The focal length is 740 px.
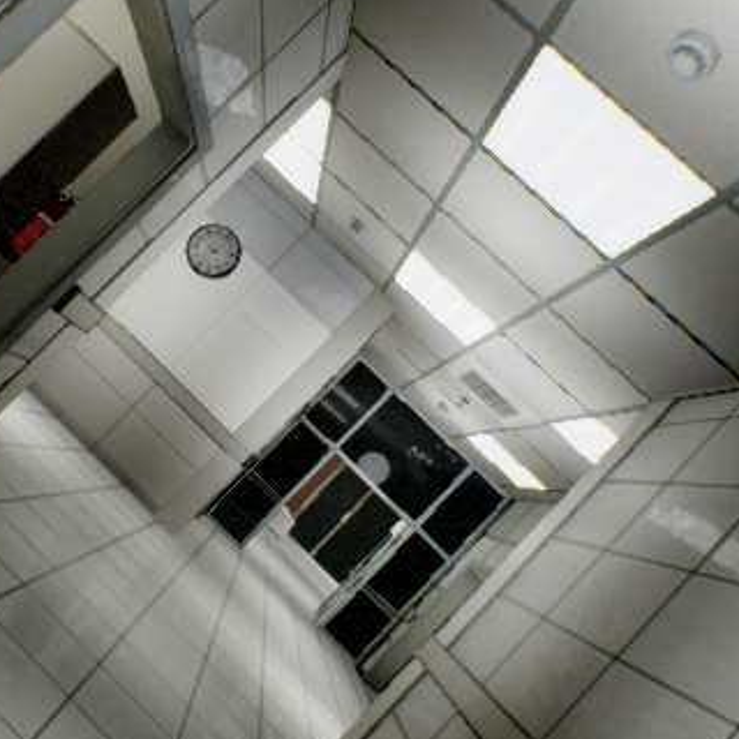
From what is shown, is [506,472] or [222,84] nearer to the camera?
[222,84]

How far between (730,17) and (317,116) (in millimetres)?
3395

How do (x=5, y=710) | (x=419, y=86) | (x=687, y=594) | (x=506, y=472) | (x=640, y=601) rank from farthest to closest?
1. (x=506, y=472)
2. (x=419, y=86)
3. (x=640, y=601)
4. (x=687, y=594)
5. (x=5, y=710)

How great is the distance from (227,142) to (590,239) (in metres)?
2.06

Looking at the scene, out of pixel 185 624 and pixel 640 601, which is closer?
pixel 640 601

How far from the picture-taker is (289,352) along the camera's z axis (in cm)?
763

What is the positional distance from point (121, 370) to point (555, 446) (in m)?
4.44

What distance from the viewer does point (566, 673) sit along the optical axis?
340 centimetres

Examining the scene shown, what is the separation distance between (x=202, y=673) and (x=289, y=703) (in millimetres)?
1455

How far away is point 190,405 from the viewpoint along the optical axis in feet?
24.2

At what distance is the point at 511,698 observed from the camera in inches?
141

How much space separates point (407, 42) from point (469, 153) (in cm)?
76

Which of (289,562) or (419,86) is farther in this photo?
(289,562)

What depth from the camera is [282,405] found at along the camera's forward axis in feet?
24.7

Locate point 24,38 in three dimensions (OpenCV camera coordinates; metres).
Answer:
(-1.03, -0.98, 2.08)

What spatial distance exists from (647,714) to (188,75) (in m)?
3.05

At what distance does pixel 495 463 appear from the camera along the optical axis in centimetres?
1010

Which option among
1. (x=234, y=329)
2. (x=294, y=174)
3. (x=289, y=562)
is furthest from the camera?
(x=289, y=562)

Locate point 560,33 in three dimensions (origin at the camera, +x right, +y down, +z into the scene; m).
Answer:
(0.75, -1.38, 3.23)

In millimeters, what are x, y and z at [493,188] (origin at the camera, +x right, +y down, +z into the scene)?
(695, -1075, 4583)

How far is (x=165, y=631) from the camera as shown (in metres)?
4.40

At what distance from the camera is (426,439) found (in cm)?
1107

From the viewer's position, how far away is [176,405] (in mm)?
7396
